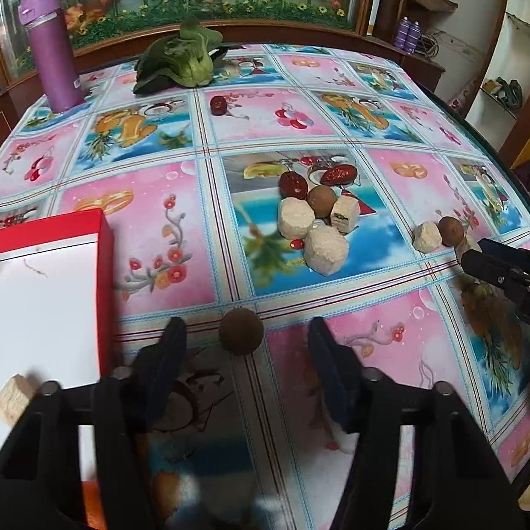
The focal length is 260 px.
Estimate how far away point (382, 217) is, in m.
0.183
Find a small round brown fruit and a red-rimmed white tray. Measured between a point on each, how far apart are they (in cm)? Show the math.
Small round brown fruit: pixel (323, 196), depth ≈ 16.5 cm
Red-rimmed white tray: pixel (34, 315), depth ≈ 12.5 cm
Difference in the image plane ≈ 20.3 cm
Depth difference = 16.5 − 12.5 = 4.0 cm
Total distance = √(difference in the image plane² + depth difference²) = √(20.3² + 4.0²) = 20.7 cm
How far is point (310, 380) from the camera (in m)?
0.122
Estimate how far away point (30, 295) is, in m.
0.131
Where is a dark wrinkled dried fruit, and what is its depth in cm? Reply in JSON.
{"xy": [344, 173], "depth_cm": 18.8}
